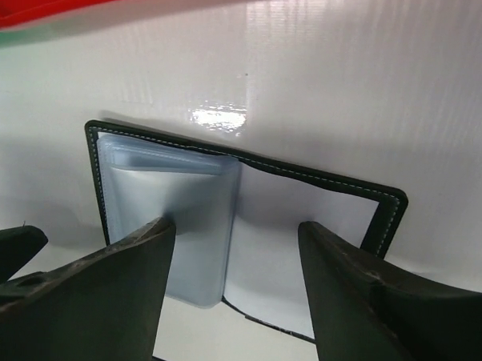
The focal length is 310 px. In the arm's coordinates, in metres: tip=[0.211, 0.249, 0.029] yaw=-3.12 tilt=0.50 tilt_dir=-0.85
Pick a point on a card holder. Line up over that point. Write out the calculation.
Card holder: pixel (238, 205)
Spot straight below the gripper: (251, 210)
Offset right in the image ≈ -0.007 m
Offset up in the image ≈ 0.001 m
Image right, in the arm's axes = (cos(yaw), sin(yaw)) = (cos(-3.12), sin(-3.12)) = (-1.000, -0.022)
Image up, in the arm's axes = (-sin(yaw), cos(yaw)) = (0.022, -1.000)
Move = offset right × image right + offset up × image up = -0.007 × (-1.000, -0.022) + 0.001 × (0.022, -1.000) = (0.007, -0.001) m
New position = tip + move = (0.211, 0.249) + (0.007, -0.001) = (0.218, 0.248) m
Distance to move = √(0.007² + (-0.001)²) = 0.007 m
Lined up before moving (within 0.02 m)? 0.007 < 0.02, so yes
